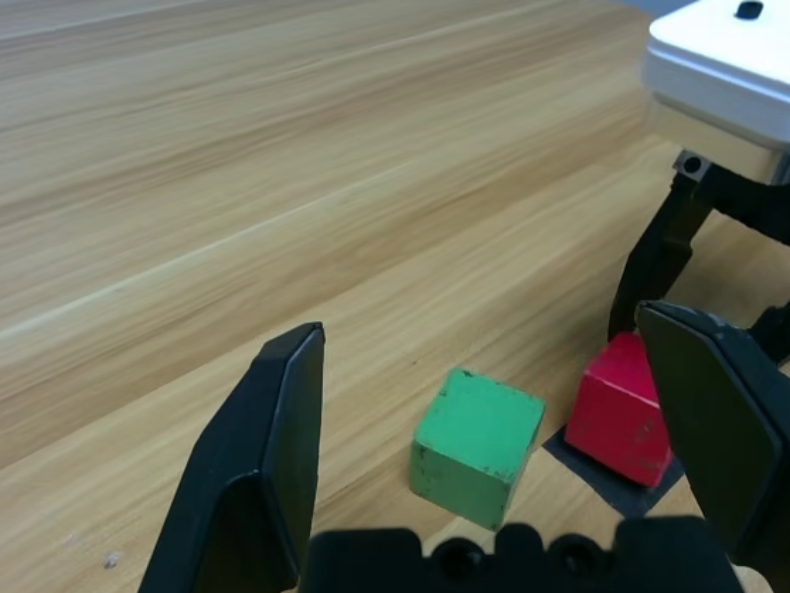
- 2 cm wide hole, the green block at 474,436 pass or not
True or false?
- False.
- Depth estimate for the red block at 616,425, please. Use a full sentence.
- Judging by eye, the red block at 616,425 is 22.0 cm from the camera.
